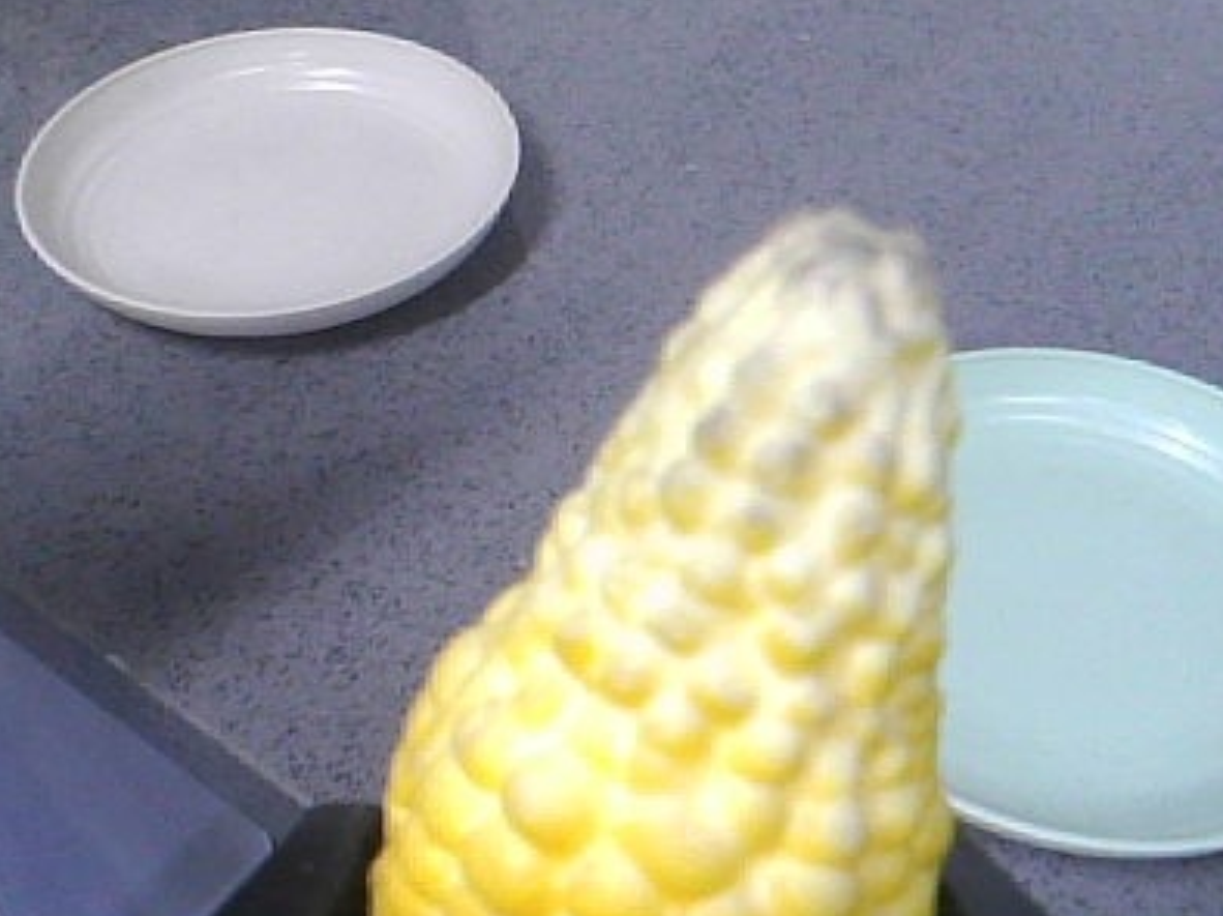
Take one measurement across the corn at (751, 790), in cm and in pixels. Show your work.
True size ≈ 3.7 cm
Endpoints: (400, 748), (948, 815)
Size in pixels = √((948 − 400)² + (815 − 748)²) = 552 px
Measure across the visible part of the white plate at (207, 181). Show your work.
True size ≈ 19.8 cm
Endpoints: (17, 181), (513, 181)
Size in pixels = 513 − 17 = 496 px
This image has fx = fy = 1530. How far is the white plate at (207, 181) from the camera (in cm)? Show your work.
Distance from the camera = focal length × true size ÷ size in pixels = 1530 × 19.8 ÷ 496 = 61.1 cm
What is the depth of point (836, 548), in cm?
8.9
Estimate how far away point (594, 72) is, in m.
0.710
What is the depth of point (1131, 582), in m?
0.491
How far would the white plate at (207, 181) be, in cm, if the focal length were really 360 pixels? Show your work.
Distance from the camera = focal length × true size ÷ size in pixels = 360 × 19.8 ÷ 496 = 14.4 cm
